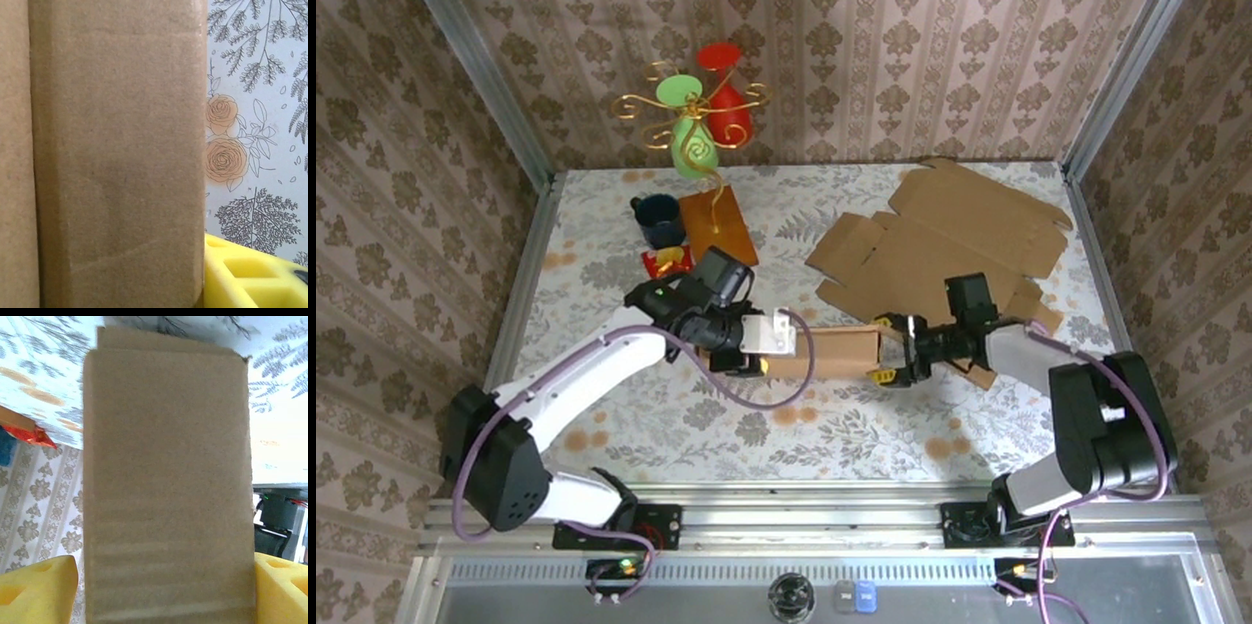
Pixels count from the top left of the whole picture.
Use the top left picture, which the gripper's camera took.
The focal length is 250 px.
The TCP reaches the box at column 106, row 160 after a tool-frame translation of 0.5 cm left, 4.4 cm up and 1.6 cm back.
